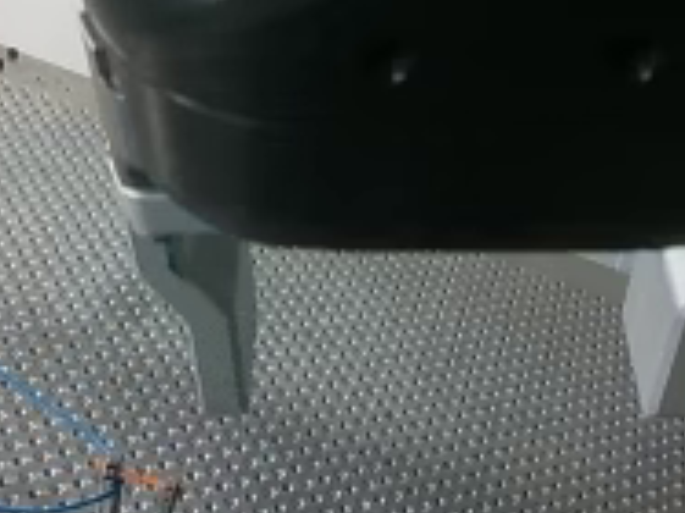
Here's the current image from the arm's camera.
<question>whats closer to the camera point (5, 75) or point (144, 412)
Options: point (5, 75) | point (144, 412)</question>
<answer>point (144, 412)</answer>
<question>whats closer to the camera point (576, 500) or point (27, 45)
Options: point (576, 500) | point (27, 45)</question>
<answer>point (576, 500)</answer>
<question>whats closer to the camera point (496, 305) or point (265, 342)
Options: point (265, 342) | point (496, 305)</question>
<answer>point (265, 342)</answer>
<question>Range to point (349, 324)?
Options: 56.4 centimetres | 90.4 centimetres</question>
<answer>90.4 centimetres</answer>
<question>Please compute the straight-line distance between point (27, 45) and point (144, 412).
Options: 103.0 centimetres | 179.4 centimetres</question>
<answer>103.0 centimetres</answer>
